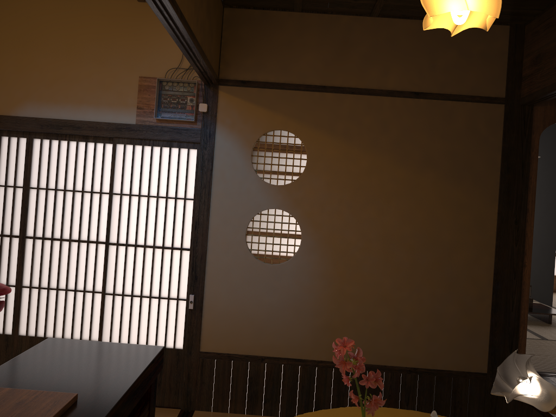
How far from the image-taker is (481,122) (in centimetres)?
359

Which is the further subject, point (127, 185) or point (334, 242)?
point (127, 185)

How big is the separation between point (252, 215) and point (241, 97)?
0.89 metres

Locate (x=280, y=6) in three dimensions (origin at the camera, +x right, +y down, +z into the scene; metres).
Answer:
(0.02, -1.39, 3.56)

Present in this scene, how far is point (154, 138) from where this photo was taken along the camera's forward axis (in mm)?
3623

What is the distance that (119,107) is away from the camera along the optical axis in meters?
3.64

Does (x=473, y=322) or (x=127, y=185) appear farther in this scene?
(x=127, y=185)

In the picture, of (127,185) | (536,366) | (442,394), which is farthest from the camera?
(127,185)

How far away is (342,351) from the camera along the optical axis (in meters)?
1.67

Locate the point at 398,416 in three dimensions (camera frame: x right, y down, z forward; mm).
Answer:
(536, 984, 2136)

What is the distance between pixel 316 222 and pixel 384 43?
1.43 m

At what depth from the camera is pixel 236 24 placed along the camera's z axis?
3.63 metres

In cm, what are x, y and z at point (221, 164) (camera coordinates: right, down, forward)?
(-42, -22, 362)

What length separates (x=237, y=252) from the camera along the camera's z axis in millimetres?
3610

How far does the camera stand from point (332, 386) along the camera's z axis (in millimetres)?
3579

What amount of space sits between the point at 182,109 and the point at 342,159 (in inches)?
49.4

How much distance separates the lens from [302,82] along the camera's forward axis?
11.9 ft

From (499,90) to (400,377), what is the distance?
2258 mm

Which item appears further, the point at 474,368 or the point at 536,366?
the point at 536,366

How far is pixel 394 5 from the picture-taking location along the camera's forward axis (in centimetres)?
341

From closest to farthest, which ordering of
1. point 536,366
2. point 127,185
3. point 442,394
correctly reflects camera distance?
point 442,394 < point 536,366 < point 127,185

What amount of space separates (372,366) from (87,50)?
3.19 meters

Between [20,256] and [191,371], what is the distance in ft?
5.18
